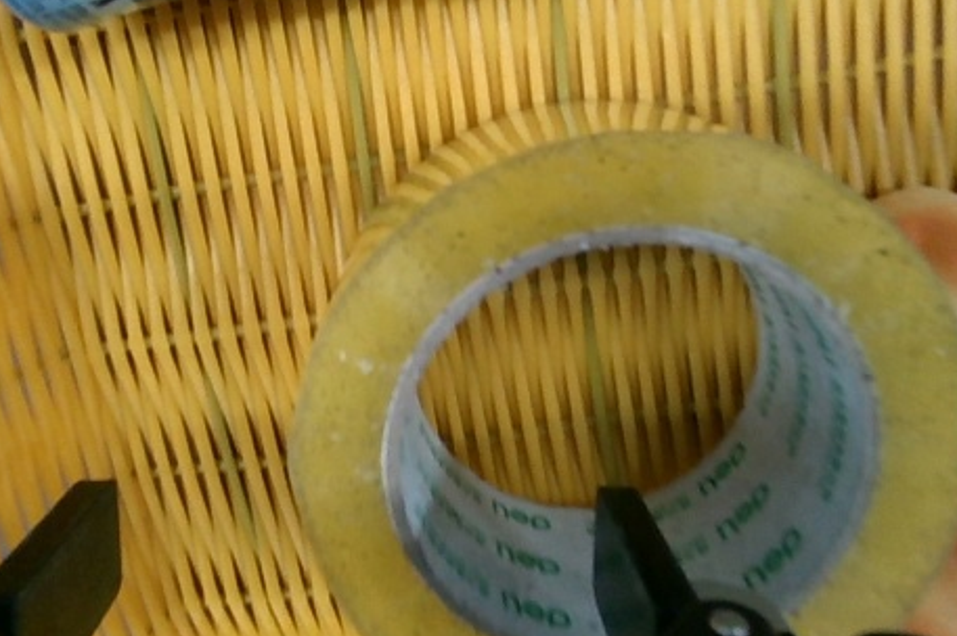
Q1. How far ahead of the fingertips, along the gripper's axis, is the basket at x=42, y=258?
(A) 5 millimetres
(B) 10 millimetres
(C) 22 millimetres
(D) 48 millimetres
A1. C

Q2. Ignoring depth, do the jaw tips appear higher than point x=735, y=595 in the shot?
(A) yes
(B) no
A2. A

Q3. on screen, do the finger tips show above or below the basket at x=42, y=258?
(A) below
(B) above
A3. A

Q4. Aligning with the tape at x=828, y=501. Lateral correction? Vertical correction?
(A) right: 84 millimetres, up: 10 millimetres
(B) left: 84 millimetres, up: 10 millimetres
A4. A

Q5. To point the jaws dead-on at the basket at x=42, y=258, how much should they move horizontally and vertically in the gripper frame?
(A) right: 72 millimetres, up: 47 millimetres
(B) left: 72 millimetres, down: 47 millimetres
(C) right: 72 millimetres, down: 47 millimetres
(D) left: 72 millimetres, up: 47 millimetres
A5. D

